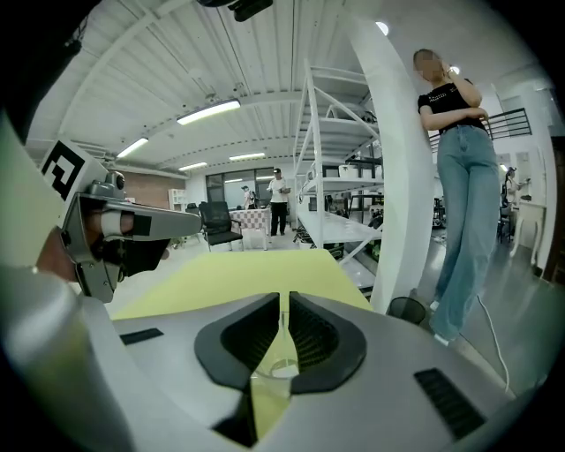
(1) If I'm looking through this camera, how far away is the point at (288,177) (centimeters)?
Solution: It's about 494.6 cm away.
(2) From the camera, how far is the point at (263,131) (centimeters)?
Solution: Around 317.5 cm.
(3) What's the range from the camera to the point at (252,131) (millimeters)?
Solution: Maybe 3126 mm.
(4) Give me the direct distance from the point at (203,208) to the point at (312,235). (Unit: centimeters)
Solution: The distance is about 186.7 cm.
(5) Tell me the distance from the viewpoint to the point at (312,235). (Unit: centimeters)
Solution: 113.5 cm.
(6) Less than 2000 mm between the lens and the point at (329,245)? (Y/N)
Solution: Y
